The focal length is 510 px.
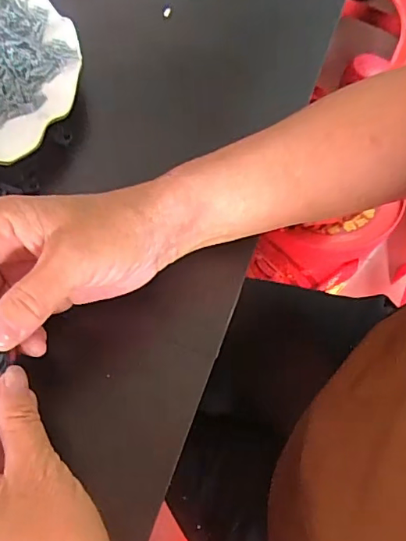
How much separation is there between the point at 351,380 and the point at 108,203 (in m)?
0.233

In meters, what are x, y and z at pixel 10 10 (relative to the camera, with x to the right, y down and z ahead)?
(-0.145, -0.188, 0.406)

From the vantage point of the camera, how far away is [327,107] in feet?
1.102

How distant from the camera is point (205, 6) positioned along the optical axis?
57.3 centimetres

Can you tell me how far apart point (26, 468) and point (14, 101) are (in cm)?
27.5

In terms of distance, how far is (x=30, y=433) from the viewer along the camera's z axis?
0.217m

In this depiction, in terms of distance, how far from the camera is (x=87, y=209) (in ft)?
0.852

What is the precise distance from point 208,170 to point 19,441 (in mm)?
173

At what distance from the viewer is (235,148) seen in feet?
1.031

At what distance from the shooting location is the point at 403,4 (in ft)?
3.826

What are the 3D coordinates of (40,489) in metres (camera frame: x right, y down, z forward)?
(-0.070, 0.095, 0.200)

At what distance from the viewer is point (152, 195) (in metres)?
0.275

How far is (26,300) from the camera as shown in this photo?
23.3 cm

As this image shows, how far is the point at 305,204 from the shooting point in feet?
1.081

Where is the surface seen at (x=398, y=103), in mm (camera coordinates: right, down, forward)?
(114, -94, 334)

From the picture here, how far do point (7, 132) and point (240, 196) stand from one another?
0.182 meters

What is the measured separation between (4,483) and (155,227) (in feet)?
0.478

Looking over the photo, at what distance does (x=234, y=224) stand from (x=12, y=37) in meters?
0.223
